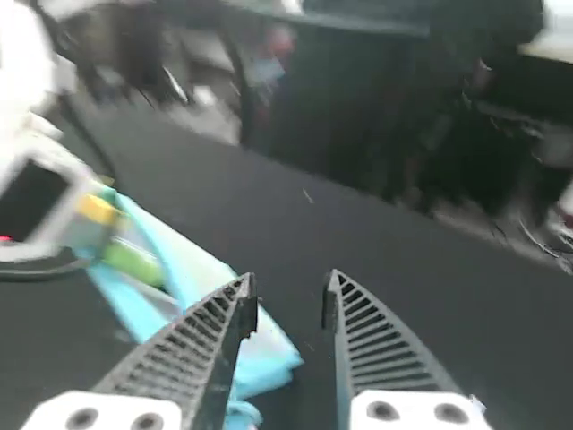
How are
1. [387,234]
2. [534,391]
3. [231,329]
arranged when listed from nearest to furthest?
[231,329] < [534,391] < [387,234]

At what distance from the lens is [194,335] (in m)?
0.099

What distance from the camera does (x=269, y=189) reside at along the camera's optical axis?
1.742 feet

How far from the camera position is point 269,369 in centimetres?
33.5

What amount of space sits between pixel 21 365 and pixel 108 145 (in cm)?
33.9

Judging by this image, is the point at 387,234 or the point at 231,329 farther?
the point at 387,234

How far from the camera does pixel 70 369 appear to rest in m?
0.354

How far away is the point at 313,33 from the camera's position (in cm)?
73.7

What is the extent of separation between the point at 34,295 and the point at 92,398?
0.398 m

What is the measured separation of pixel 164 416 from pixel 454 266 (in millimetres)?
422

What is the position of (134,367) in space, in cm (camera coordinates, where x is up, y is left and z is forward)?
(-3.4, 3.2, 8.8)

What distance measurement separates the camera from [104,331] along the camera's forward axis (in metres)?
0.381

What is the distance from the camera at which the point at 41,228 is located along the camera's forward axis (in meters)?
0.191

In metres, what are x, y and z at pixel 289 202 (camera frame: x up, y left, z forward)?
(0.012, -0.011, 0.512)

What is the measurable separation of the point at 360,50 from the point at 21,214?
0.673 metres

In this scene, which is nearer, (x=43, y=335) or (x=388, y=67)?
(x=43, y=335)

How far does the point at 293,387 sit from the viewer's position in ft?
1.132

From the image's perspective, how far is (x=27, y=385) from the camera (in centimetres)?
34.3

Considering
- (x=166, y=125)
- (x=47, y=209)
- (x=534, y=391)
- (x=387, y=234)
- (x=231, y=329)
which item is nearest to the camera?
(x=231, y=329)

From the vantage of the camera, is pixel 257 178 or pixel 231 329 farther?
pixel 257 178

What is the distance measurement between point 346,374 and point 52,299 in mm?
401

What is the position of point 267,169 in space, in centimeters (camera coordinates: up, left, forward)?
(5.9, 1.9, 56.2)
